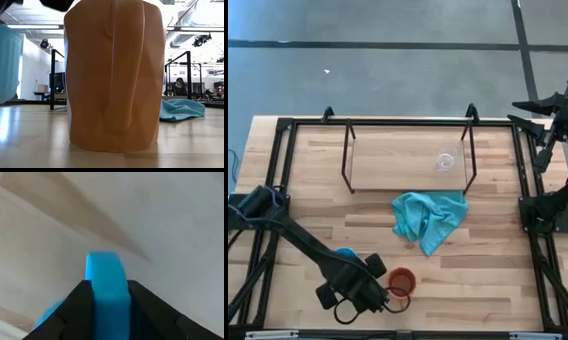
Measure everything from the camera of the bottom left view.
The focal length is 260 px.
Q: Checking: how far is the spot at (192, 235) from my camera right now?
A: It's 0.210 metres away.
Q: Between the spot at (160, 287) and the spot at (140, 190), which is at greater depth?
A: The spot at (160, 287).
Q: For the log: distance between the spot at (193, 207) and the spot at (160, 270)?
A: It comes to 0.056 metres.
